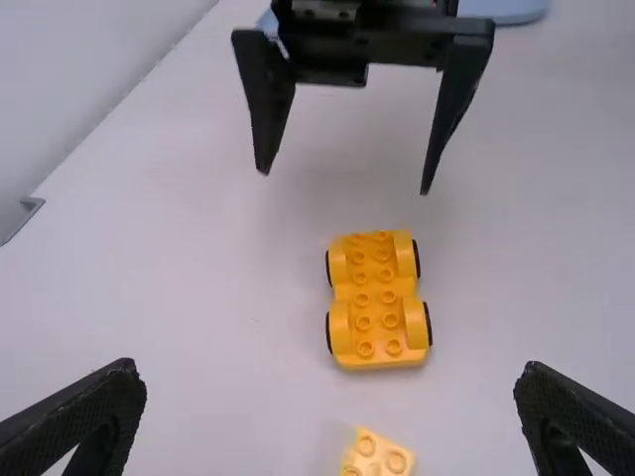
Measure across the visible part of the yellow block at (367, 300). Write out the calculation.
Actual size ≈ 5.2 cm
Endpoints: (333, 303), (419, 296)
Size in the image = √((419 − 333)² + (303 − 296)²) = 86 px
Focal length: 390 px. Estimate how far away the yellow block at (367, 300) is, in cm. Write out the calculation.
Distance = focal length × actual size / size in the image = 390 × 5.2 / 86 = 23.6 cm
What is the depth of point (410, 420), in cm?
21.4
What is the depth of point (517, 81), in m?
0.381
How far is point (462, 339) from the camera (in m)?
0.236
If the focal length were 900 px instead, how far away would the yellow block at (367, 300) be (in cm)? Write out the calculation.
Distance = focal length × actual size / size in the image = 900 × 5.2 / 86 = 54.4 cm
